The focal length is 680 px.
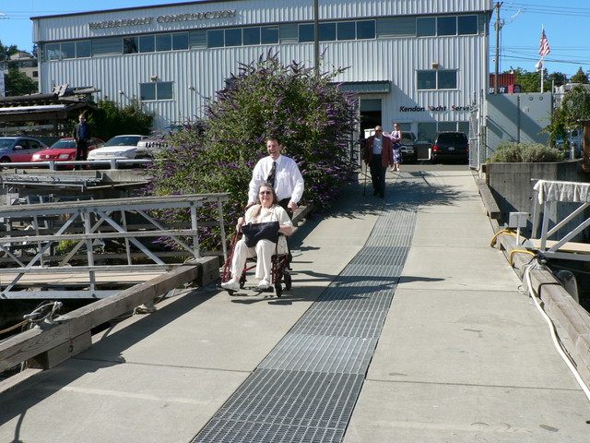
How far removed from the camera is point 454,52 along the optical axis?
132 ft

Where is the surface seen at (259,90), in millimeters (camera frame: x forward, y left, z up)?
(15656, 820, 3013)

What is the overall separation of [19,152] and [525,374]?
25.9m

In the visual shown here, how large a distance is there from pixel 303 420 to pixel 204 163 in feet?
36.3

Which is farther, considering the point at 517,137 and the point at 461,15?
the point at 461,15

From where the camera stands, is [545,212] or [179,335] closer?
[179,335]

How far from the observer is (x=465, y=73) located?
40219 millimetres

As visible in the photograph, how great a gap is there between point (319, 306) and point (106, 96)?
4163 cm

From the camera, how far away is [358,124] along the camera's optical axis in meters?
17.6

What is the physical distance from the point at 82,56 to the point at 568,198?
43697mm

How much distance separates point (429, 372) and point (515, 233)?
7.36 meters

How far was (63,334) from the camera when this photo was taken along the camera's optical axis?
216 inches

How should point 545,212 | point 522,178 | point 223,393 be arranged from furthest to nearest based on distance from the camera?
point 522,178 > point 545,212 > point 223,393

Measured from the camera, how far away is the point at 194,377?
202 inches

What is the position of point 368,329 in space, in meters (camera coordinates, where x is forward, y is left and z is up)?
(6.61, -0.71, -1.05)

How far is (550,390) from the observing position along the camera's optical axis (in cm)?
480

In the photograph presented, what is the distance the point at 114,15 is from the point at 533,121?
109ft

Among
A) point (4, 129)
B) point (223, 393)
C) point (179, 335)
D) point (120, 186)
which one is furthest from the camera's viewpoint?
point (4, 129)

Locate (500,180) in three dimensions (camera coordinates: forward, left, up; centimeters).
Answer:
(1777, -538, 108)

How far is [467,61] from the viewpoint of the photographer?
40.1 metres

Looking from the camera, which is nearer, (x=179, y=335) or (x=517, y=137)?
(x=179, y=335)

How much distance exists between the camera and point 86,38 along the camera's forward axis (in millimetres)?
46844

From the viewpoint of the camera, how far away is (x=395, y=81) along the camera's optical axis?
41.1m
